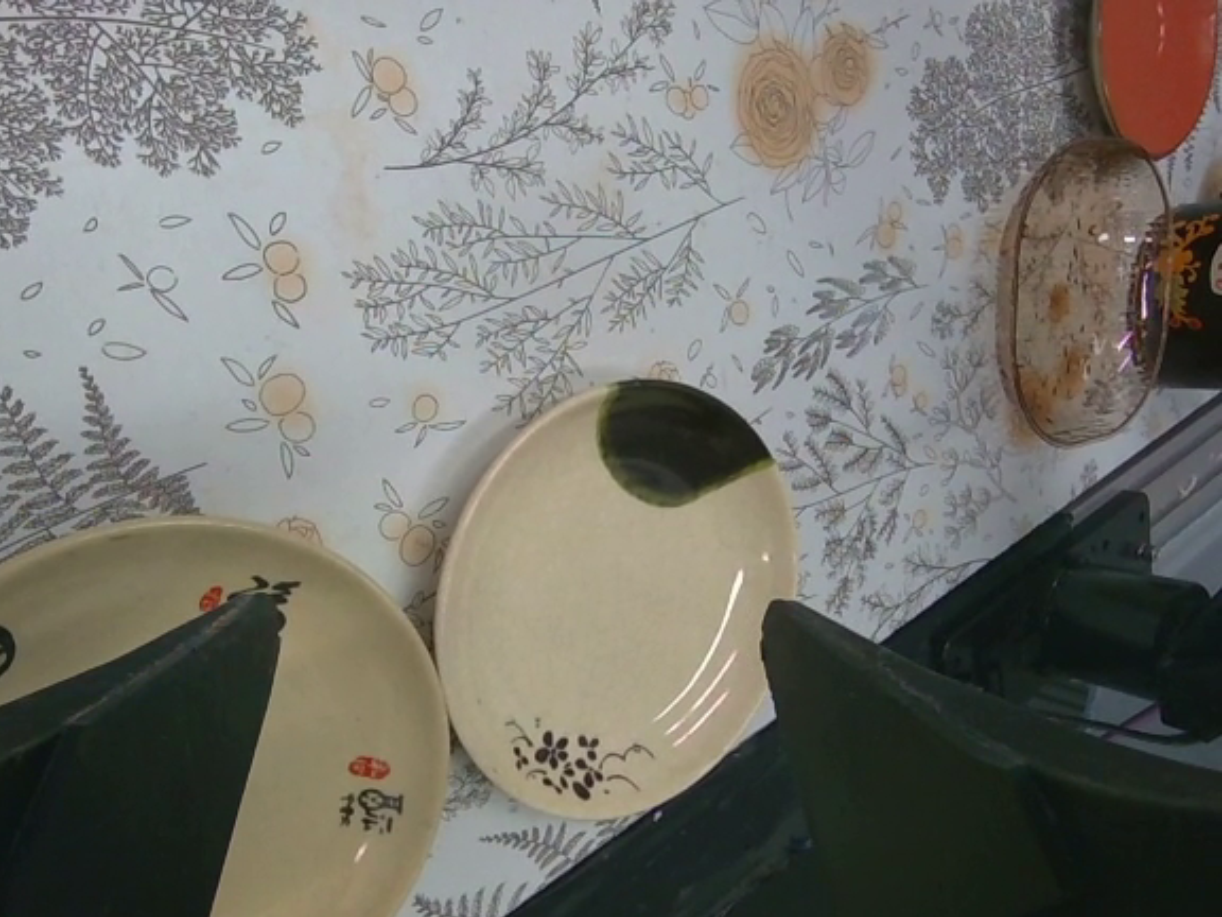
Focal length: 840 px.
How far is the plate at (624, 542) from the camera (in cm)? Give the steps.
Physical size ≈ 14.8 cm
Edges: (552, 812), (675, 384)
Size in pixels = sqrt((675 - 552)^2 + (812 - 384)^2) = 445 px
Distance = focal length * physical size / size in pixels = 840 * 14.8 / 445 = 27.9 cm
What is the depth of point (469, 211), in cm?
25.1
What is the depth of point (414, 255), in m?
0.244
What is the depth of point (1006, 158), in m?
0.380
